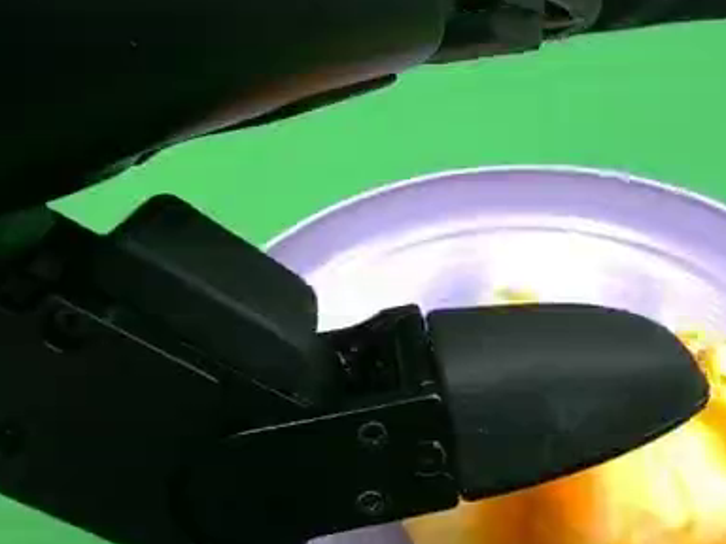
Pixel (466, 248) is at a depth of 27.3cm.
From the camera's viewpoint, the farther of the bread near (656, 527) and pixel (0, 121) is the bread near (656, 527).
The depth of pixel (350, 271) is 26.8cm.
